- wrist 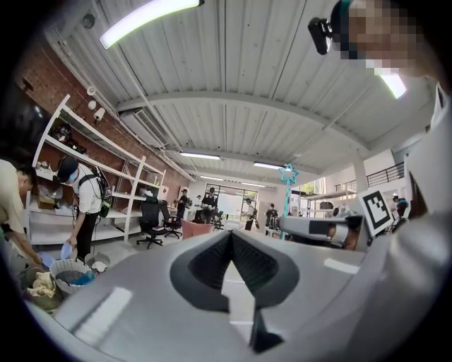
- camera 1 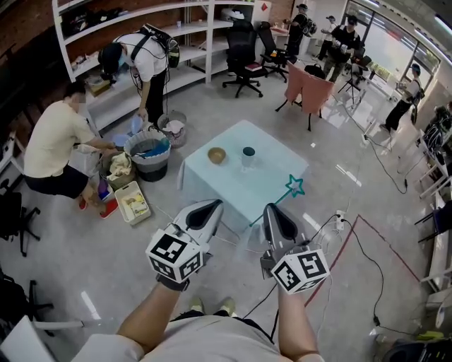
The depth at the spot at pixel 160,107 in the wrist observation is 1.75 metres.
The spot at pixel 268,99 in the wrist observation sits 1.34 metres from the camera.
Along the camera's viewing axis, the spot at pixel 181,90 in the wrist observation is 1.37 metres out.
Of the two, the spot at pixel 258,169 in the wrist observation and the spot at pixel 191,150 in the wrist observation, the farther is the spot at pixel 258,169 in the wrist observation.
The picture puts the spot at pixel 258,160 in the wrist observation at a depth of 3.18 metres.
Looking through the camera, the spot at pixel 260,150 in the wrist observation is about 2.84 metres away.
